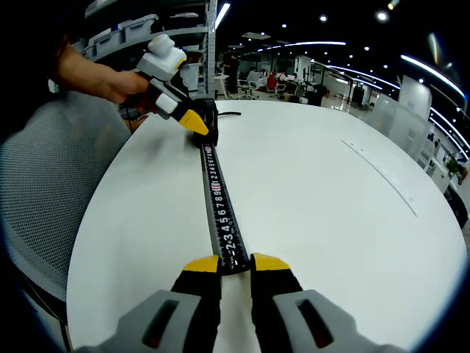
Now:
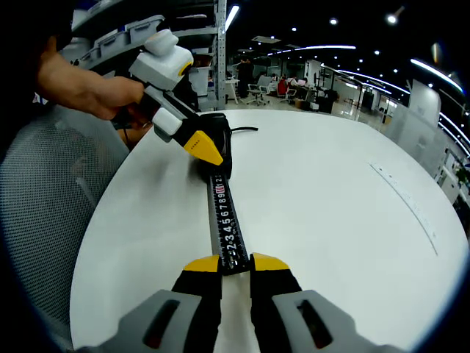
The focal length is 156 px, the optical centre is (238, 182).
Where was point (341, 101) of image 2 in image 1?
[332, 97]
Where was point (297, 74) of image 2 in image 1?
[287, 70]
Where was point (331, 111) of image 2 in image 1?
[320, 105]
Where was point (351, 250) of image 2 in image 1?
[314, 194]
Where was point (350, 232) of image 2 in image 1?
[313, 182]
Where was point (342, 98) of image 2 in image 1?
[332, 94]
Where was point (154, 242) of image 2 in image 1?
[156, 188]
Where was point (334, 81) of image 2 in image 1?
[324, 76]
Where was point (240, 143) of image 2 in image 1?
[225, 125]
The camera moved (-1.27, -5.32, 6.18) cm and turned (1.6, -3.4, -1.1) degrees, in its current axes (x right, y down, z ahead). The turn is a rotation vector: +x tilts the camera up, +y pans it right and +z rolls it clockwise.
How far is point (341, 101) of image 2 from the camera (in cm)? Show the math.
Match in image 1: (332, 97)
Lens distortion: too large to triangulate
Depth by eye ~ 422.5 cm
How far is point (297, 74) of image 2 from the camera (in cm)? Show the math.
Match in image 1: (287, 70)
Lens distortion: too large to triangulate
Depth by eye ~ 475.1 cm
